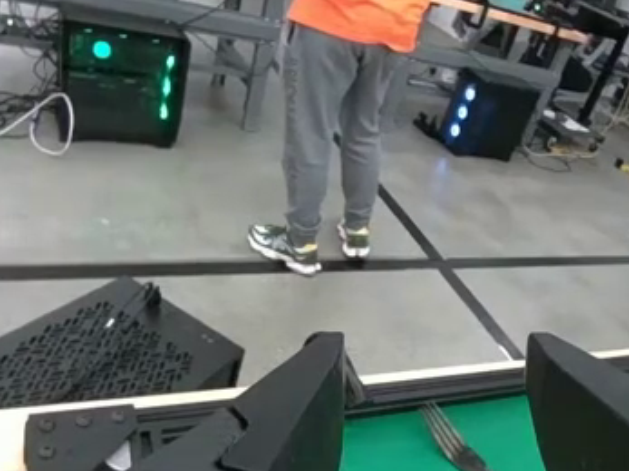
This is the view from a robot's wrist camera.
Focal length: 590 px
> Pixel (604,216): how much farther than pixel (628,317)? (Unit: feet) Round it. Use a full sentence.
The depth gap between pixel (628,317) and the farther pixel (604,216) is 3 feet.
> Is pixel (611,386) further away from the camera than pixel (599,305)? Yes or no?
no
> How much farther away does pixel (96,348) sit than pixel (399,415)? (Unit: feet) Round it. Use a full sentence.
In this image, pixel (96,348) is behind pixel (399,415) by roughly 1 foot.
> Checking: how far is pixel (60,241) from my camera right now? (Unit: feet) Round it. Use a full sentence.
Pixel (60,241) appears at a camera distance of 6 feet.
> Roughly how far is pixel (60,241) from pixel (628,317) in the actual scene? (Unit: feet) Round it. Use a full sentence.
From pixel (60,241) to pixel (628,317) it is 7 feet.
